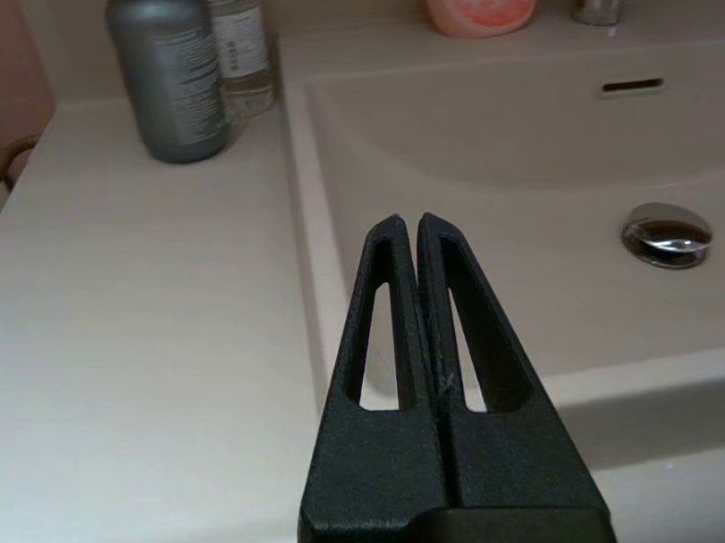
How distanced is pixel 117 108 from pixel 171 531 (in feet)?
1.392

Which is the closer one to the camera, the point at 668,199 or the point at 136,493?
the point at 136,493

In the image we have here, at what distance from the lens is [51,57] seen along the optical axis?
20.66 inches

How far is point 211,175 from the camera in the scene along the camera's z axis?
459mm

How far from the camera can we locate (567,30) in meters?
0.531

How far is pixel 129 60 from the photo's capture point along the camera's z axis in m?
0.406

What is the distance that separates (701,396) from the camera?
246mm

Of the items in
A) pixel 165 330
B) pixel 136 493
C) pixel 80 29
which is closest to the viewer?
pixel 136 493

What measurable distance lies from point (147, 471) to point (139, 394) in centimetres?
4.7

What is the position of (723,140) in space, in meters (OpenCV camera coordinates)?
(0.343, -0.125, 0.545)

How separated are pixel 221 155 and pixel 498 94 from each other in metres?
0.243

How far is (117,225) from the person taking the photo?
41.3 cm

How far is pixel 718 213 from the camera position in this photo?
51.8cm

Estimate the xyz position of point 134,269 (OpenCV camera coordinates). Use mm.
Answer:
(-150, -1, 379)

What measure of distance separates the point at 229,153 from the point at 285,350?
0.223 meters

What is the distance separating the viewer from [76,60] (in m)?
0.532

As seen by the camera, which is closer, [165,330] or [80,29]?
[165,330]
